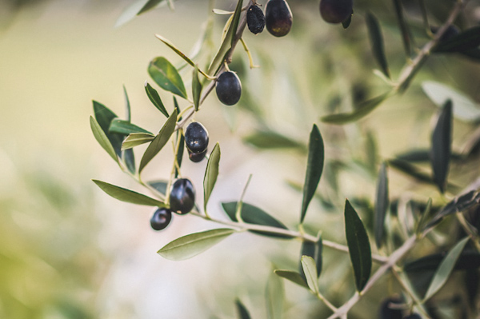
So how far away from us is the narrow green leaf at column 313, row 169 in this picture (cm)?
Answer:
approximately 25.7 centimetres
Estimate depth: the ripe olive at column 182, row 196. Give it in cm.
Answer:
approximately 22.2 centimetres
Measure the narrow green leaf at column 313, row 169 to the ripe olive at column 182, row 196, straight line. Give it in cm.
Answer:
approximately 7.5 centimetres
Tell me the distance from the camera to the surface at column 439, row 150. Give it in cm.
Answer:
approximately 31.7 centimetres
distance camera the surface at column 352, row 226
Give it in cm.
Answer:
approximately 24.1 centimetres
